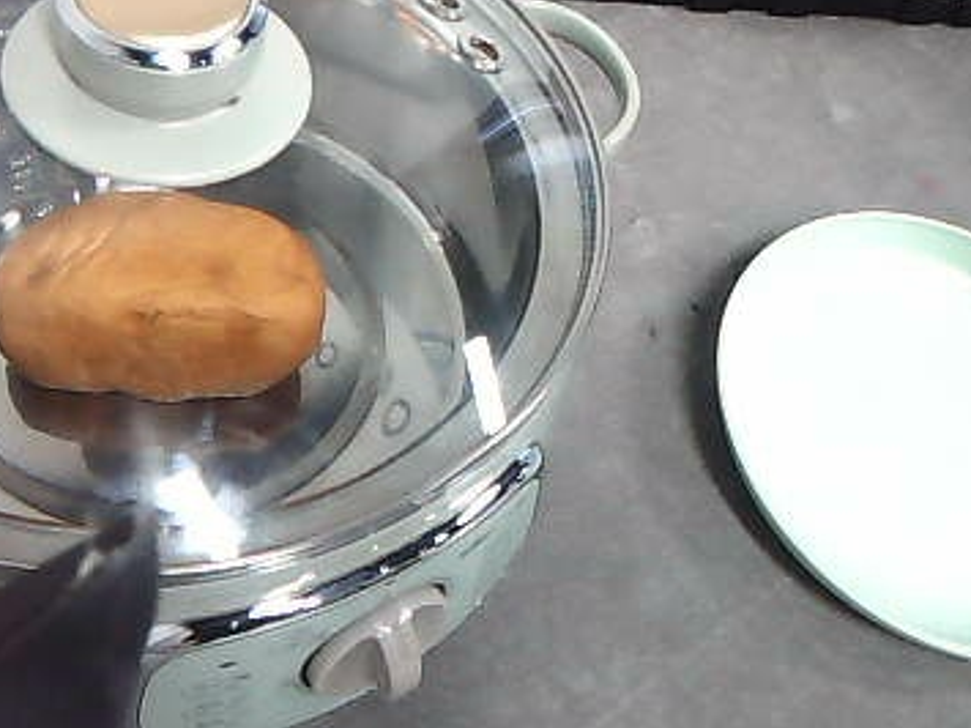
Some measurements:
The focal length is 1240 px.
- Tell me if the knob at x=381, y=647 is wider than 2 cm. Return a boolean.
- true
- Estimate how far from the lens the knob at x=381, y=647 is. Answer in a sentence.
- The knob at x=381, y=647 has a depth from the camera of 31.0 cm.
